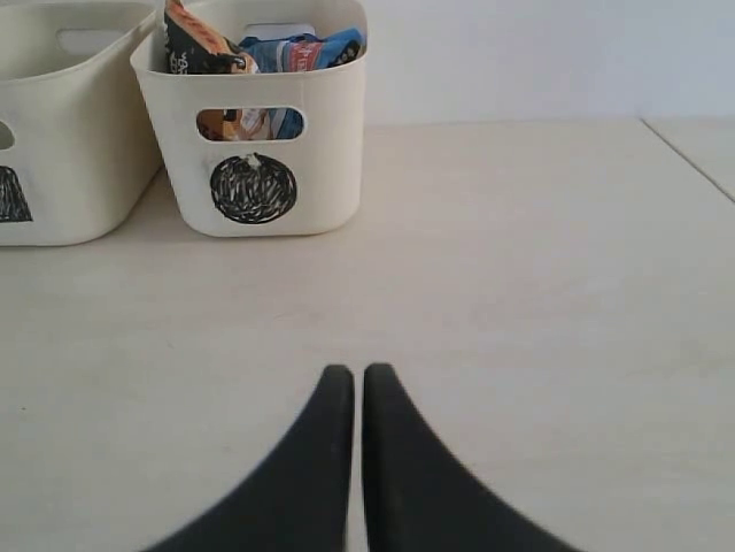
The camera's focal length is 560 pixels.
Operator: Which object lies further away from the lens, pixel [38, 43] or pixel [550, 389]? Reply in plain English.
Robot: I think pixel [38, 43].
Operator: How far back from the lens is pixel [626, 98], in inches? Roughly is fine. Reply in plain English.
Robot: Roughly 25in.
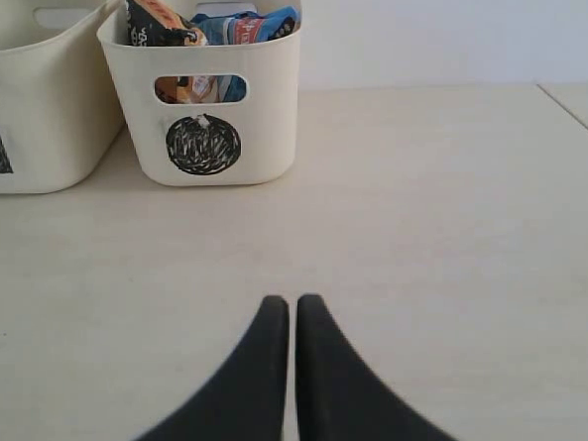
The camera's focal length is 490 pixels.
Operator: How far back from the lens is pixel [460, 68], in inches? Roughly is fine. Reply in plain English.
Robot: Roughly 25in.
